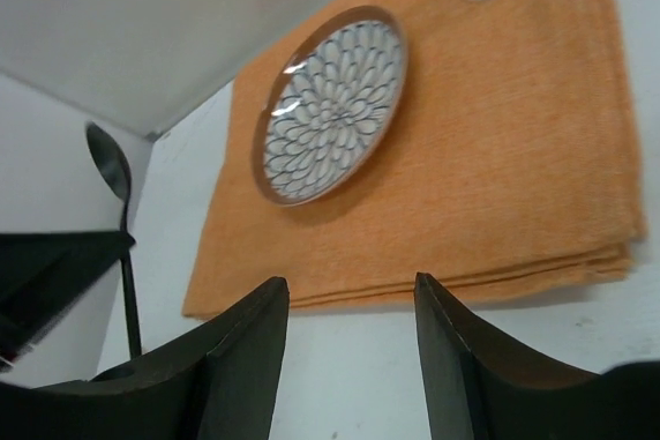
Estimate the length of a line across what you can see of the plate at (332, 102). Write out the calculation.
Physical span ≈ 19.6 cm
Edge pixels: (270, 197), (390, 18)
Apparent span = √((390 − 270)² + (197 − 18)²) = 216 px
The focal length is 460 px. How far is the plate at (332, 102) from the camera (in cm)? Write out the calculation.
Distance from the camera = focal length × physical span ÷ apparent span = 460 × 19.6 ÷ 216 = 41.7 cm
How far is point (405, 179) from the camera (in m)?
0.36
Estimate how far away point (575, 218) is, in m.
0.24
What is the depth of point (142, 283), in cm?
68.4
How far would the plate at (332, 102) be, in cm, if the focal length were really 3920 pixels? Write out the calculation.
Distance from the camera = focal length × physical span ÷ apparent span = 3920 × 19.6 ÷ 216 = 355.7 cm
